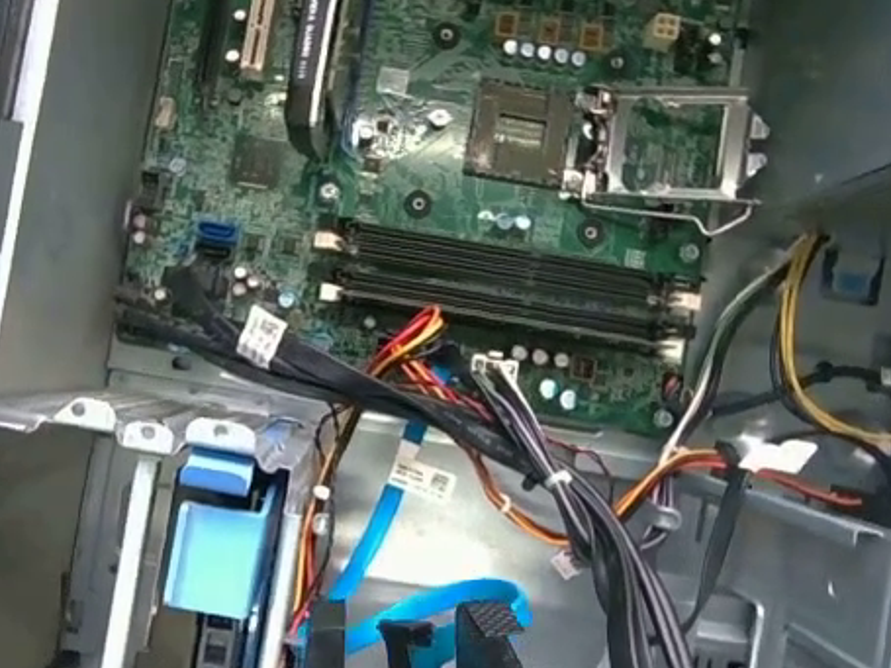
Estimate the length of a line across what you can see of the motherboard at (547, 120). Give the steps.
Real span ≈ 25.2 cm
Endpoints: (167, 43), (758, 164)
Span in pixels = √((758 - 167)² + (164 - 43)²) = 603 px
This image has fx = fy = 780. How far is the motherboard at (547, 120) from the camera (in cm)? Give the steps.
Distance = focal length · real span / span in pixels = 780 · 25.2 / 603 = 32.6 cm
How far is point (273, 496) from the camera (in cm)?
20.3
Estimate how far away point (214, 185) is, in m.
0.336
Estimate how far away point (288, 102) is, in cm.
26.9
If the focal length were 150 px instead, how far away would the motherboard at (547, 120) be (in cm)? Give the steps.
Distance = focal length · real span / span in pixels = 150 · 25.2 / 603 = 6.3 cm
